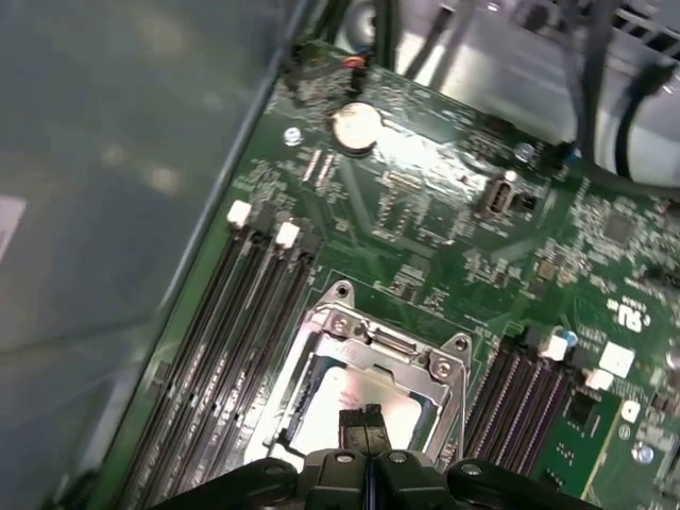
- What's the chip near column 619, row 227's width? Tell me briefly.
- That'd be about 0.5 inches.
